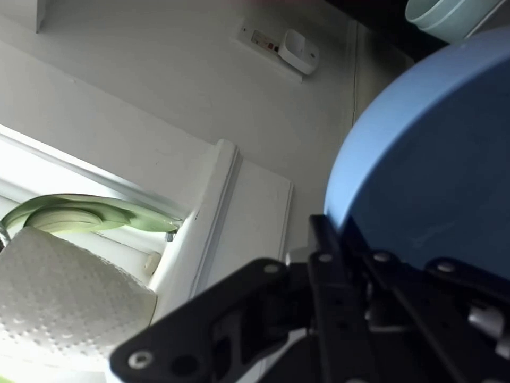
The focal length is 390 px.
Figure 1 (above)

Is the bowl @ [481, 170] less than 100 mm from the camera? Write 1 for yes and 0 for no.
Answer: 0
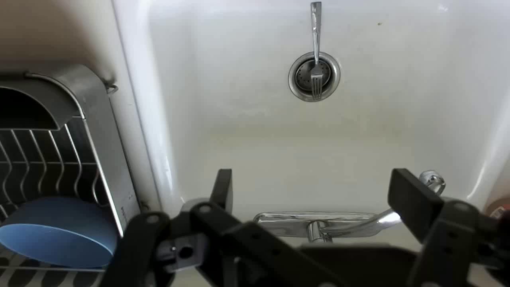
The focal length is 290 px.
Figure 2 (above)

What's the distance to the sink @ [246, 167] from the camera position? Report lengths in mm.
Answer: 647 mm.
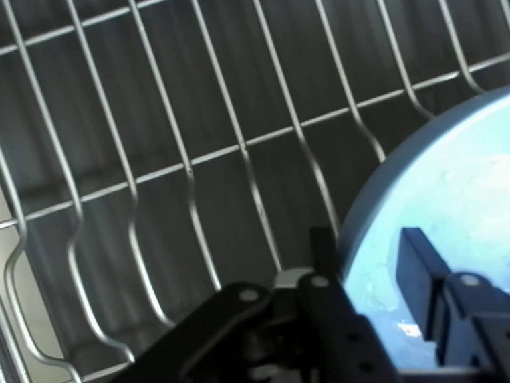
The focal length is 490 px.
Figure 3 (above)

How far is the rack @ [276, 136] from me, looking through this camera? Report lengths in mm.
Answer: 270 mm.
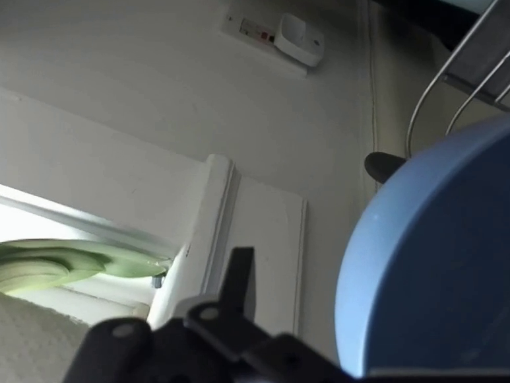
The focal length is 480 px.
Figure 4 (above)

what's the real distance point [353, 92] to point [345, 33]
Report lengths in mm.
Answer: 132 mm.
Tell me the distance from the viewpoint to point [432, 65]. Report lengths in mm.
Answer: 659 mm.
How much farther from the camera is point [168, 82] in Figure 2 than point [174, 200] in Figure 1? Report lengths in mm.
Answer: 128 mm.
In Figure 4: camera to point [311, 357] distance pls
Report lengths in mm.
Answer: 89 mm.
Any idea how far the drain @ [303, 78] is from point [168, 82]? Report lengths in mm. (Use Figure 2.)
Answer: 299 mm.
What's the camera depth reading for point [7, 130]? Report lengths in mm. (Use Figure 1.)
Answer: 328 mm.
